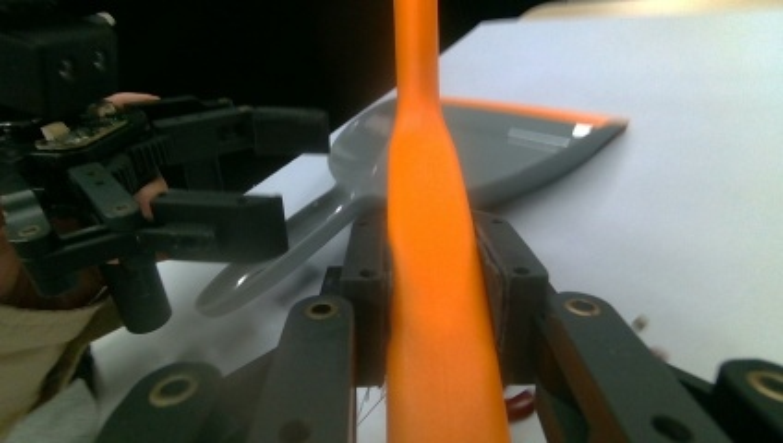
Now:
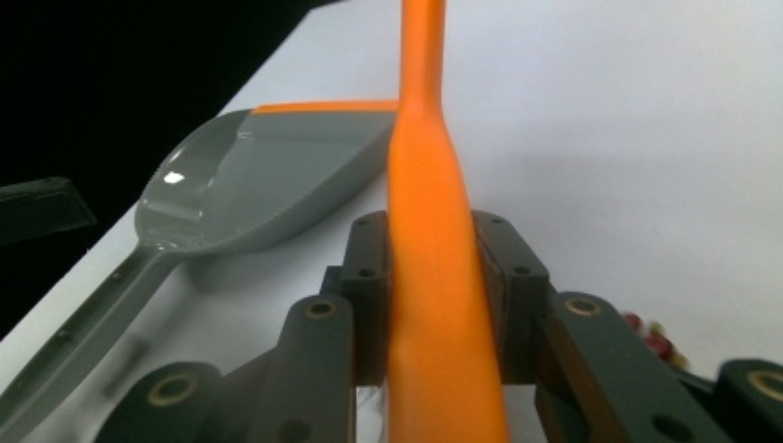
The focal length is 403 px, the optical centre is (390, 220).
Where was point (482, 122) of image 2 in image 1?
[684, 147]
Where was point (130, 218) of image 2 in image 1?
[296, 169]
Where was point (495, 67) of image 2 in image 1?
[699, 100]
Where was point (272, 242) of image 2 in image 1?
hidden
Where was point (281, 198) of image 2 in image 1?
hidden
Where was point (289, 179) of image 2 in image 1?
[464, 163]
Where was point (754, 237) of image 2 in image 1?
out of view
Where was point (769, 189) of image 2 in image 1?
out of view
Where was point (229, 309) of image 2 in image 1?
hidden
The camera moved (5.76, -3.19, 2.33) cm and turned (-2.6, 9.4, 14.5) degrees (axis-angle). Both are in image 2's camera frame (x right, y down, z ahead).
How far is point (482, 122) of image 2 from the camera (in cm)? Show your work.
Same point in image 1: (684, 147)
Lens distortion: small
With the camera's turn undone = (684, 147) rotated by (2.6, -9.4, -14.5) degrees = (570, 78)
Disparity in x = 570 - 482 = 88 px
Pixels from centre = 570 - 390 = 180 px
Depth = (focal length * move right - pixels from centre * move ahead) / disparity = (403 * 5.76 - 180 * 2.33) / 88 = (2321.28 - 419.4) / 88 = 1901.88 / 88 = 21.6 cm
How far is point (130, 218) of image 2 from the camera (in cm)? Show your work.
Same point in image 1: (296, 169)
Lens distortion: small
With the camera's turn undone = (296, 169) rotated by (2.6, -9.4, -14.5) degrees = (210, 183)
Disparity in x = 210 - 130 = 80 px
Pixels from centre = 210 - 390 = -180 px
Depth = (focal length * move right - pixels from centre * move ahead) / disparity = (403 * 5.76 - (-180) * 2.33) / 80 = (2321.28 - (-419.4)) / 80 = 2740.68 / 80 = 34.3 cm
